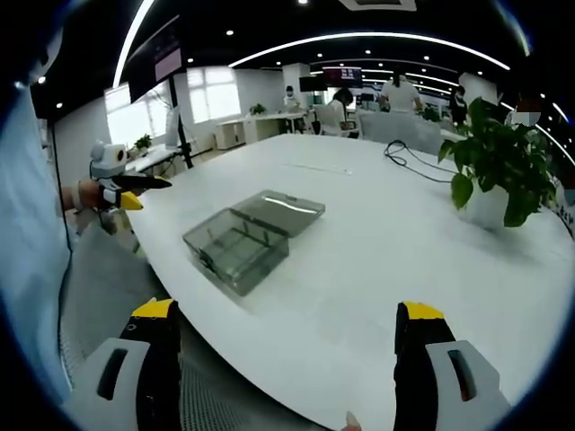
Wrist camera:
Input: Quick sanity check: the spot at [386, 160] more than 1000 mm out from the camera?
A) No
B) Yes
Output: A
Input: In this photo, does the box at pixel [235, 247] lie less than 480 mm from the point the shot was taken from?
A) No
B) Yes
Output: B
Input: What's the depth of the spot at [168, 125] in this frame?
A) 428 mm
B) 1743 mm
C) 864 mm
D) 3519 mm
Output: C
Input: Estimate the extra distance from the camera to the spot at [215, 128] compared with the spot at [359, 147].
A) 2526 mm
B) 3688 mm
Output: B
